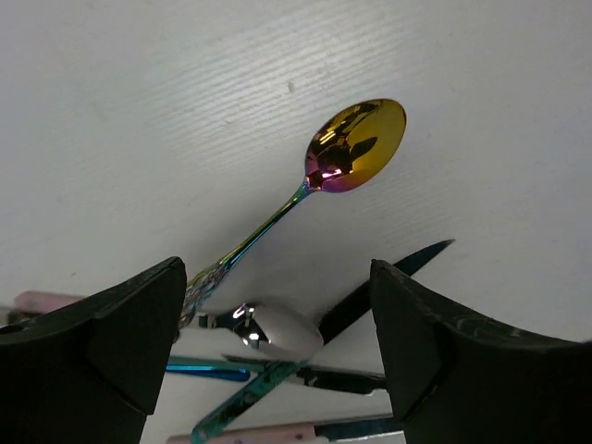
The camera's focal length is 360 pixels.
Relative to the camera, the surface at (184,18) sits at a depth of 211 mm.
Measured from the camera, the surface at (449,101) is 219 mm away.
Comparing the surface at (36,259) and the surface at (565,54), the more distant object is the surface at (36,259).
